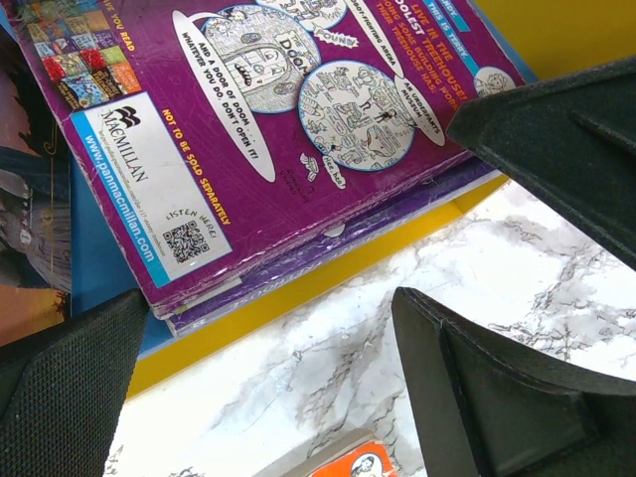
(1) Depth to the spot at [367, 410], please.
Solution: About 0.323m.
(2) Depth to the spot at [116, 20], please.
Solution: About 0.158m.
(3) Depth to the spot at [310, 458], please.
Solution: About 0.297m.
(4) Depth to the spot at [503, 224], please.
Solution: About 0.419m.
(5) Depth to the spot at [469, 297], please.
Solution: About 0.380m.
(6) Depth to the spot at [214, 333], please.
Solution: About 0.304m.
